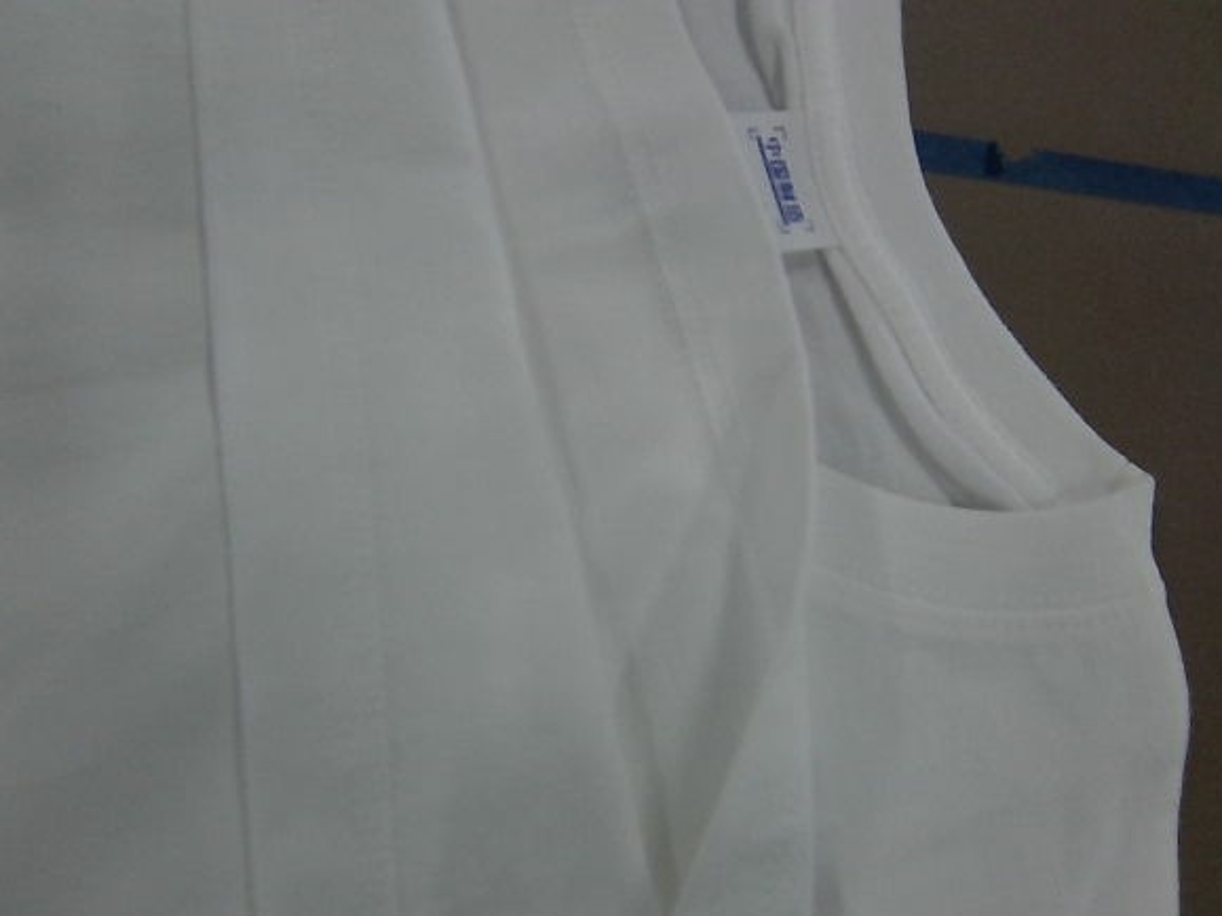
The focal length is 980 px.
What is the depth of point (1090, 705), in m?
0.20
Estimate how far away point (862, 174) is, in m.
0.21
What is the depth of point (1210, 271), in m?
0.24
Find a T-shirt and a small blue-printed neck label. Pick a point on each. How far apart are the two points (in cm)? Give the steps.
T-shirt: pixel (543, 564), depth ≈ 17.0 cm
Small blue-printed neck label: pixel (773, 138), depth ≈ 20.4 cm
Offset in the image plane ≈ 9.8 cm
Depth offset = 20.4 - 17.0 = 3.4 cm
Distance = √(offset in the image plane² + depth offset²) = √(9.8² + 3.4²) = 10.4 cm
